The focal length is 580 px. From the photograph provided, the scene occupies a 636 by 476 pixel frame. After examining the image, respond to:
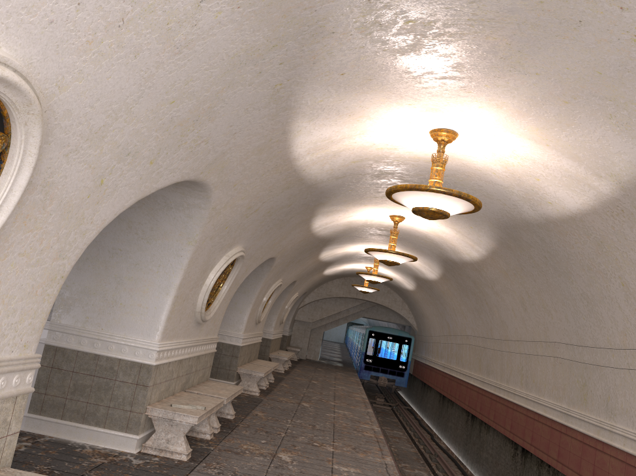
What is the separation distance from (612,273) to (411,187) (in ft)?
9.20

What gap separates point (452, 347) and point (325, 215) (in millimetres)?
9083

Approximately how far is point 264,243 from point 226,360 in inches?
159

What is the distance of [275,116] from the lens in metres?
4.98

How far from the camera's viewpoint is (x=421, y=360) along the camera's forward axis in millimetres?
23473

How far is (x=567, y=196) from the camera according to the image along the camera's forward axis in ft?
20.7

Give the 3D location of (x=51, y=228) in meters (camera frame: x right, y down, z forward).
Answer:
(-1.63, -0.06, 3.55)

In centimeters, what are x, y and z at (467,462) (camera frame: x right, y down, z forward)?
(365, 549, 1412)

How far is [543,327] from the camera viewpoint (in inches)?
375

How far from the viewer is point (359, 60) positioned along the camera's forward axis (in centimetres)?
445

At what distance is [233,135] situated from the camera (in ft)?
16.0

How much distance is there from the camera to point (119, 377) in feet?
21.5

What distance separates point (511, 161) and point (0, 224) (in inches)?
203

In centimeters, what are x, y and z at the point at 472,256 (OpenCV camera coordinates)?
(298, 35, 1113)

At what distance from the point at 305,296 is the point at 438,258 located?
11.6 meters

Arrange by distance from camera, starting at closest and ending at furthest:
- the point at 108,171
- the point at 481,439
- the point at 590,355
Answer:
the point at 108,171 < the point at 590,355 < the point at 481,439

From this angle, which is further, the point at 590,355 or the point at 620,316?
the point at 590,355

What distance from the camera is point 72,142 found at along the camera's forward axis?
10.6ft

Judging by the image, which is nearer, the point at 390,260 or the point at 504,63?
the point at 504,63

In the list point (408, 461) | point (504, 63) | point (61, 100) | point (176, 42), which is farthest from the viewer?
point (408, 461)

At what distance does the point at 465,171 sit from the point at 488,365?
7423 mm

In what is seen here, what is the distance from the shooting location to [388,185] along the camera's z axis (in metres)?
8.67

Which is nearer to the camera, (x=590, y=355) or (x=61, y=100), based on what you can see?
(x=61, y=100)
